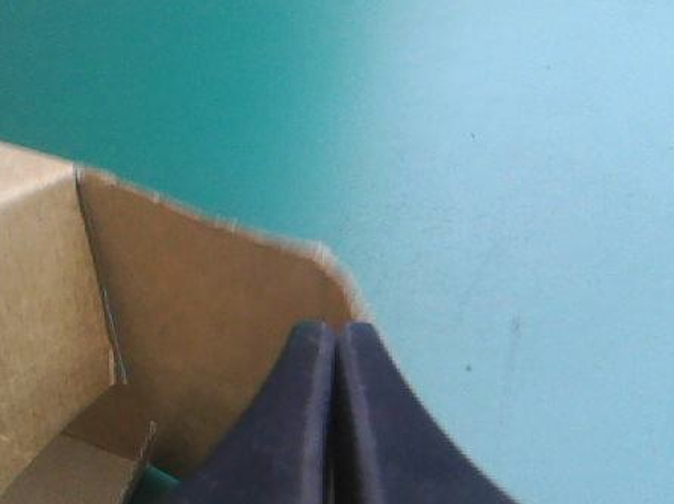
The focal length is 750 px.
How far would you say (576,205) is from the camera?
466 mm

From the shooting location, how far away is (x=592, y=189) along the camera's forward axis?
472mm

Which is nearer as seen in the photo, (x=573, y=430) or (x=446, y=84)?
(x=573, y=430)

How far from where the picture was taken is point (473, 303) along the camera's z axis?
432mm

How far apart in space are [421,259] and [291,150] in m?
0.13

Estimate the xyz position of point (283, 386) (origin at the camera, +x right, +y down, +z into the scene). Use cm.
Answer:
(-0.7, 1.7, 9.8)

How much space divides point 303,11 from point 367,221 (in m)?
0.23

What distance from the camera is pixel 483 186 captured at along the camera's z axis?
480 millimetres

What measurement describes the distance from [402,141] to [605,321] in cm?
17.7

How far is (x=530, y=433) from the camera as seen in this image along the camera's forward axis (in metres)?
0.39

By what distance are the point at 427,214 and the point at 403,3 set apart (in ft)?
0.72

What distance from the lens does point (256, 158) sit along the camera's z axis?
0.51 m

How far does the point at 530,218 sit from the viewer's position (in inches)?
18.23

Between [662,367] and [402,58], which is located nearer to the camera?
[662,367]

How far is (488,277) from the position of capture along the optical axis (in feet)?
1.45

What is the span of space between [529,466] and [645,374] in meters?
0.08

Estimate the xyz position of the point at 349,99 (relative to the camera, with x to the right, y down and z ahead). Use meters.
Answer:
(0.009, -0.112, 0.538)

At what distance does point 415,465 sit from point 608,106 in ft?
1.58

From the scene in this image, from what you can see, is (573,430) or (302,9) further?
(302,9)

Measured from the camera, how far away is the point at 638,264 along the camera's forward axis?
43.9 centimetres

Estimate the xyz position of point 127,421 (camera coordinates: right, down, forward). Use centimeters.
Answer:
(-9.8, 7.9, 36.0)
